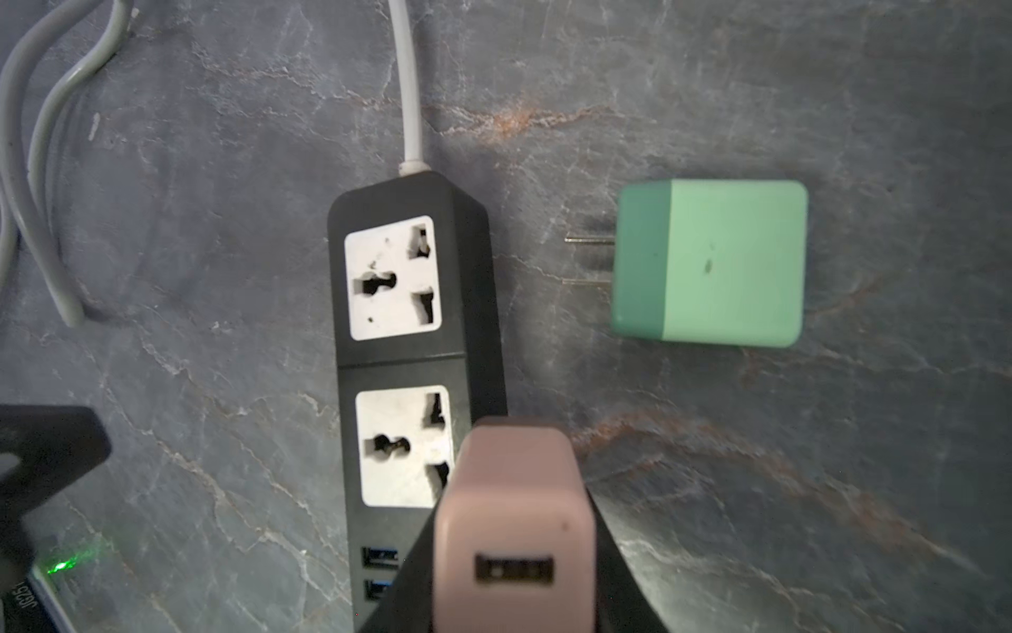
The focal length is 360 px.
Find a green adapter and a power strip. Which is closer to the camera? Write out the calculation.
Green adapter: at (708, 280), depth ≈ 9.2 cm
Power strip: at (412, 280), depth ≈ 11.5 cm
Comparison: 9.2 < 11.5
Closer to the camera: green adapter
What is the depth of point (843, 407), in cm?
10.4
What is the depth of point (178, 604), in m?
0.182
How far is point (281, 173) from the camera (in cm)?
17.4
